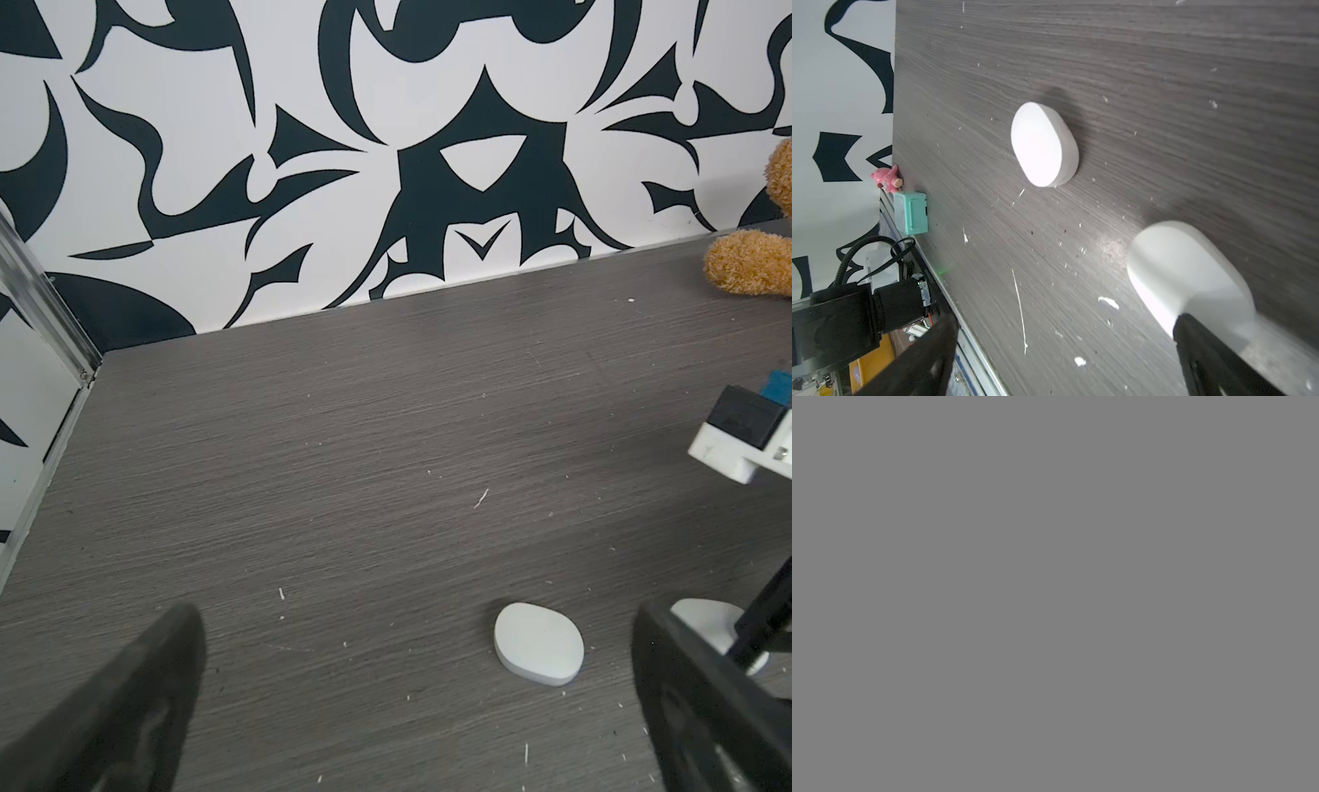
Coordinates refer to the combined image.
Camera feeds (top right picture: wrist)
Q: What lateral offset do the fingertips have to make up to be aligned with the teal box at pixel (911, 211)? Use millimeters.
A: Probably 236 millimeters to the left.
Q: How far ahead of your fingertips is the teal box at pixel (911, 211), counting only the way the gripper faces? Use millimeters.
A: Close to 243 millimeters.
